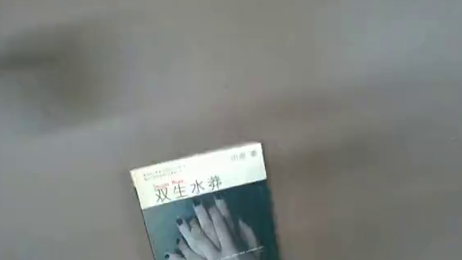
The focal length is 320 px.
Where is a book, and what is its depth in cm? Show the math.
Position in the image: (207, 207)
Edges: (150, 245), (273, 215)
Size in the image = √((273 - 150)² + (245 - 215)²) = 127 px
Real size ≈ 16.5 cm
Depth = focal length · real size / size in the image = 320 · 16.5 / 127 = 41.6 cm
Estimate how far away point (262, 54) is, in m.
0.400
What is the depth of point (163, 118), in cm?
40.5
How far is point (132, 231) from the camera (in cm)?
43.1
